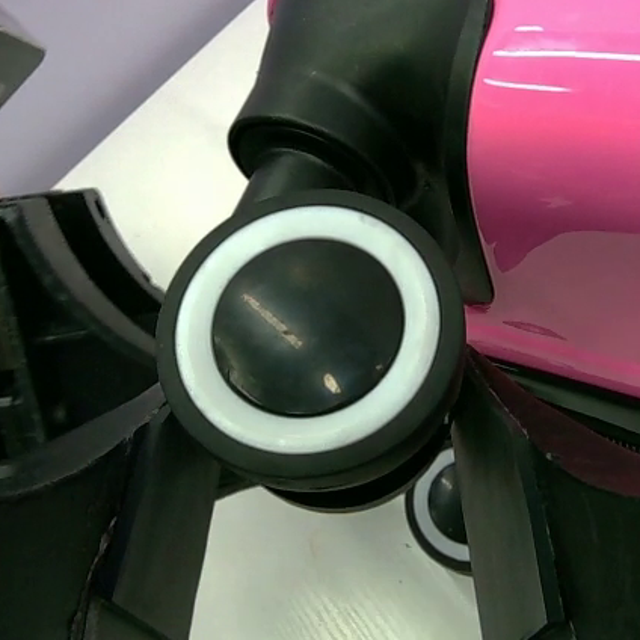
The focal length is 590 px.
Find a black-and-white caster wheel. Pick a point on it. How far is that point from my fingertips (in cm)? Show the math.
Where the fingertips would meet: at (338, 359), depth ≈ 14.9 cm
Black-and-white caster wheel: at (313, 326), depth ≈ 9.6 cm
Ahead = object depth - fingertip depth = 9.6 - 14.9 = -5.3 cm
Right of the fingertips ≈ -0.2 cm
Down from the fingertips ≈ -1.2 cm
Straight-line distance = √(ahead² + right² + down²) = √((-5.3)² + (-0.2)² + (-1.2)²) = 5.4 cm
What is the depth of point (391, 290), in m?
0.099
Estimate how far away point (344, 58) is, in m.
0.130
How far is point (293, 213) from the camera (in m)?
0.107
